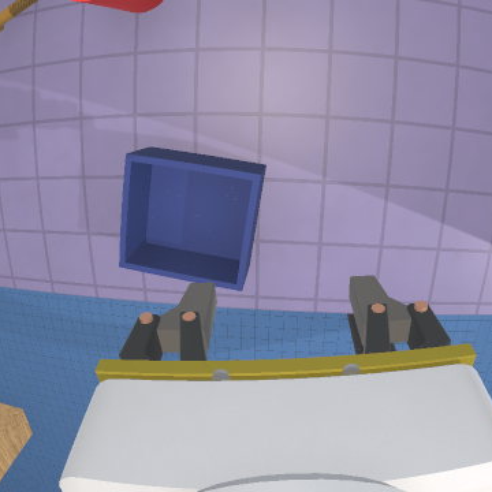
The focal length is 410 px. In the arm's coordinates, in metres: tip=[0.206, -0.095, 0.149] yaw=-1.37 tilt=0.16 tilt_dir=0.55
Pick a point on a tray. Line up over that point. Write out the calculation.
Tray: pixel (189, 216)
Going straight down, the gripper lands at: (290, 200)
Error right in the image ~ -0.078 m
Error up in the image ~ -0.010 m
Image right, in the arm's axes = (cos(yaw), sin(yaw)) = (cos(-1.37), sin(-1.37)) = (0.199, -0.980)
Image up, in the arm's axes = (-sin(yaw), cos(yaw)) = (0.980, 0.199)
Move = error right * image right + error up * image up = -0.078 * (0.199, -0.980) + (-0.010) * (0.980, 0.199) = (-0.025, 0.074) m
Goal = tip + move = (0.206, -0.095) + (-0.025, 0.074) = (0.181, -0.021) m
Length of the move = sqrt((-0.025)**2 + 0.074**2) = 0.078 m
Lined up already (within 0.02 m)? 0.078 >= 0.02, so no
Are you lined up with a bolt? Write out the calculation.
Bolt: pixel (7, 15)
Going straight down, the gripper lands at: (290, 200)
Error right in the image ~ -0.227 m
Error up in the image ~ 0.176 m
Image right, in the arm's axes = (cos(yaw), sin(yaw)) = (cos(-1.37), sin(-1.37)) = (0.199, -0.980)
Image up, in the arm's axes = (-sin(yaw), cos(yaw)) = (0.980, 0.199)
Move = error right * image right + error up * image up = -0.227 * (0.199, -0.980) + 0.176 * (0.980, 0.199) = (0.127, 0.257) m
Goal = tip + move = (0.206, -0.095) + (0.127, 0.257) = (0.333, 0.162) m
Length of the move = sqrt(0.127**2 + 0.257**2) = 0.287 m
Lined up (within 0.02 m)? 0.287 >= 0.02, so no
